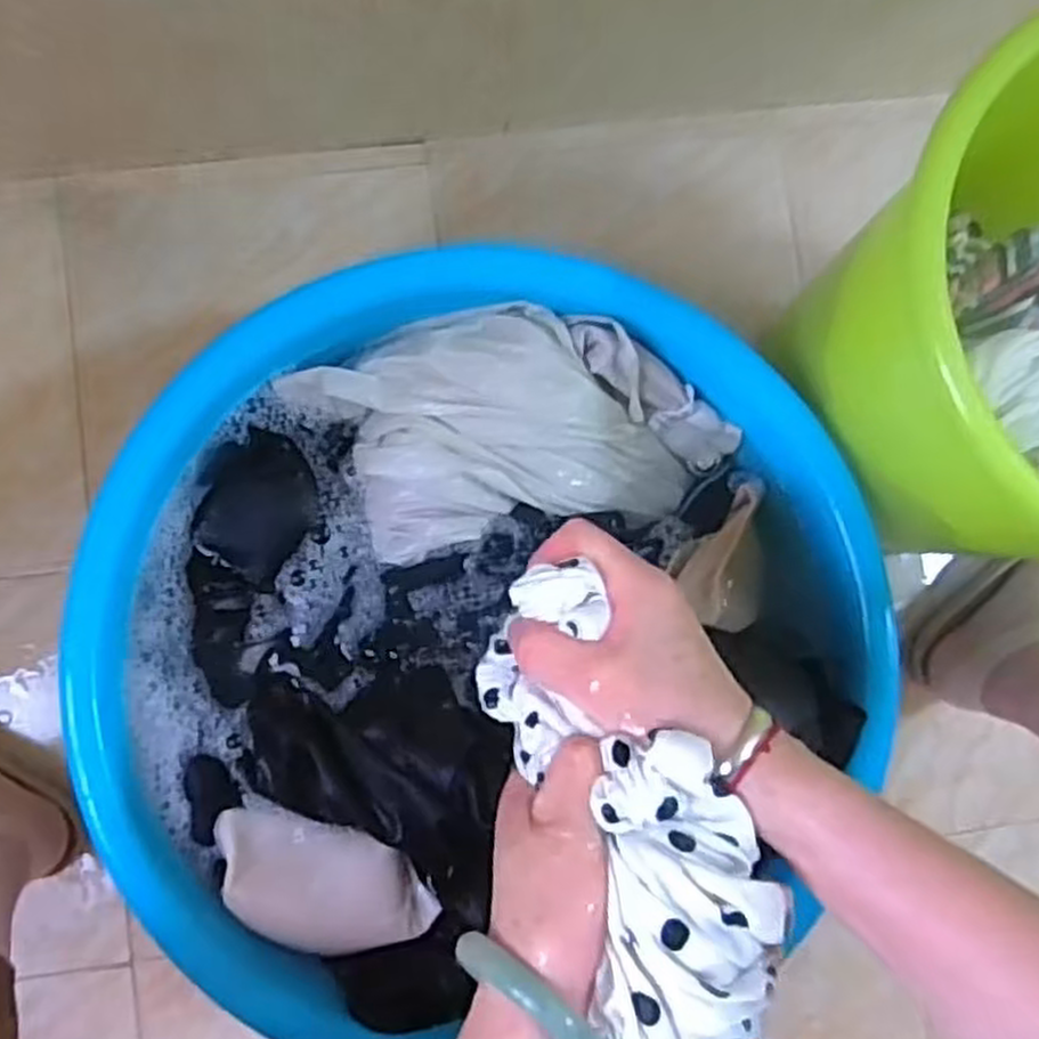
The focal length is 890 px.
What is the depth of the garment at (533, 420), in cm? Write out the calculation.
Opposite edges: (276, 381), (737, 448)
Real span ≈ 29.3 cm
Apparent span = sqrt((737 - 276)^2 + (448 - 381)^2) = 466 px
Depth = focal length * real span / apparent span = 890 * 29.3 / 466 = 56.0 cm
